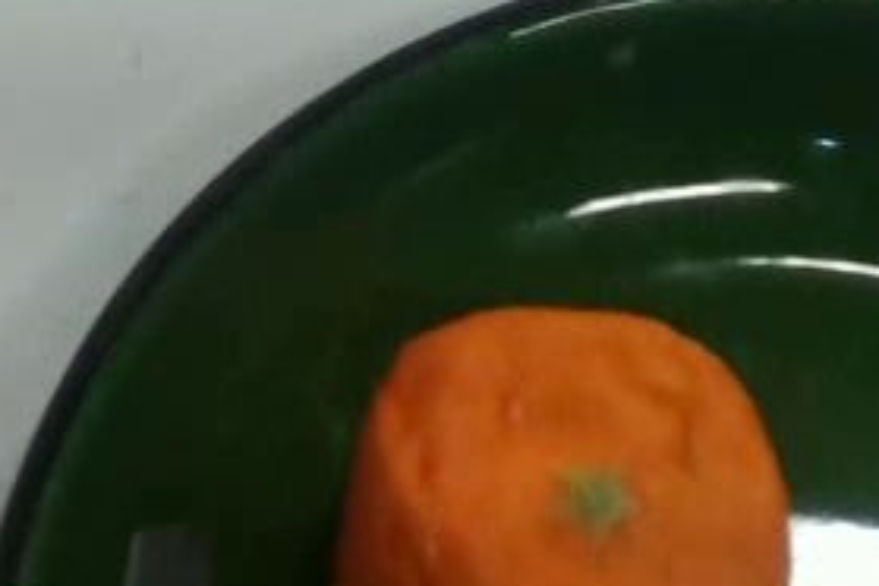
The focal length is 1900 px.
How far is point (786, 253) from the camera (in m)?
0.286
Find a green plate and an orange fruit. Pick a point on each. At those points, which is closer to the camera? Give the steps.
Green plate: at (259, 294), depth ≈ 26.3 cm
Orange fruit: at (568, 556), depth ≈ 22.3 cm
Comparison: 22.3 < 26.3
Closer to the camera: orange fruit
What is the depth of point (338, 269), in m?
0.271
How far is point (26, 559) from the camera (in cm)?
23.8
